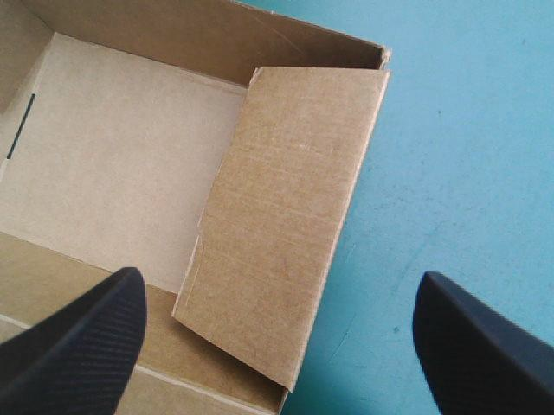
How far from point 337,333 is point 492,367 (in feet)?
0.827

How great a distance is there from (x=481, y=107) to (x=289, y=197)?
204 mm

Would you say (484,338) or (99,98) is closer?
(484,338)

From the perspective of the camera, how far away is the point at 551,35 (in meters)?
0.340

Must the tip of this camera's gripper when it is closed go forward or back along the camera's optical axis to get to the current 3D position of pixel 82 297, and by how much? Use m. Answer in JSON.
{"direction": "back", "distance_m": 0.023}

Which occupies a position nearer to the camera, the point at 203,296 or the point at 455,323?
the point at 455,323

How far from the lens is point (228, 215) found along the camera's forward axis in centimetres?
24.2

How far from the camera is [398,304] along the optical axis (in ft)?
1.058

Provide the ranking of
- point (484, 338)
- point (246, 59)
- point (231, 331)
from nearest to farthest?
point (484, 338) < point (231, 331) < point (246, 59)

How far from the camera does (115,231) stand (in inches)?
13.67

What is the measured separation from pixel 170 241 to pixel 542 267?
281mm

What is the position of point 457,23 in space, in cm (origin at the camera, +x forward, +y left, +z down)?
(34.7, -14.6, -13.2)

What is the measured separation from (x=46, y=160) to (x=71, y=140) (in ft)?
0.087

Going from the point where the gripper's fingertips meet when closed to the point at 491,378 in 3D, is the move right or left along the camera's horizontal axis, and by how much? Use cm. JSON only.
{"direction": "right", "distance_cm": 4.0}

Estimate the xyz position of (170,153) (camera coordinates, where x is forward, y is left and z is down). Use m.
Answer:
(0.352, 0.086, -0.028)

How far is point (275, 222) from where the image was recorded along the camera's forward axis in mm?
221

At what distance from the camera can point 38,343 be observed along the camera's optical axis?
0.080 meters

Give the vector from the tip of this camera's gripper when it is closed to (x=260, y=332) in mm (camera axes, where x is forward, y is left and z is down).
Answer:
(85, 9, 38)

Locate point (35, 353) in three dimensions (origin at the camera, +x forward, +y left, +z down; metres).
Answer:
(0.076, 0.042, 0.029)

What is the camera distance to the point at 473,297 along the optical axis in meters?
0.104

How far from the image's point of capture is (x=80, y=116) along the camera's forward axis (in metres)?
0.363

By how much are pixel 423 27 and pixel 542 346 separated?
319mm

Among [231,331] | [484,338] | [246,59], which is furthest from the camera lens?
[246,59]

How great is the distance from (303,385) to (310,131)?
0.200 metres

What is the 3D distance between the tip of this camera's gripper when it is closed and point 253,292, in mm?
97

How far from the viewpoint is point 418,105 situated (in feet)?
1.120

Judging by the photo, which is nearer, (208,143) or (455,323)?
(455,323)
